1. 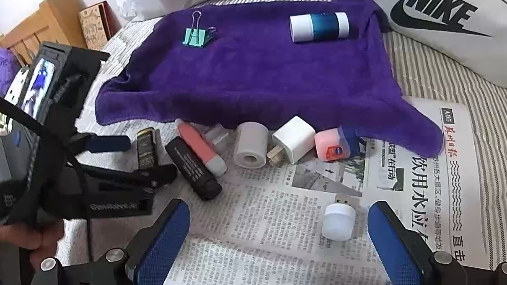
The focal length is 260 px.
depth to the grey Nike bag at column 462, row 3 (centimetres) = 23.0
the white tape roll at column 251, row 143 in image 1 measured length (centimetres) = 4.1
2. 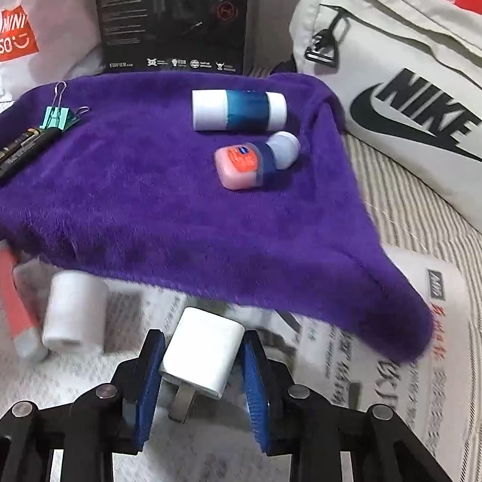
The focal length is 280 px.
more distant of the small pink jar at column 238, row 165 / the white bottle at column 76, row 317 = small pink jar
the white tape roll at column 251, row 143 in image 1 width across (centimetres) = 2.8
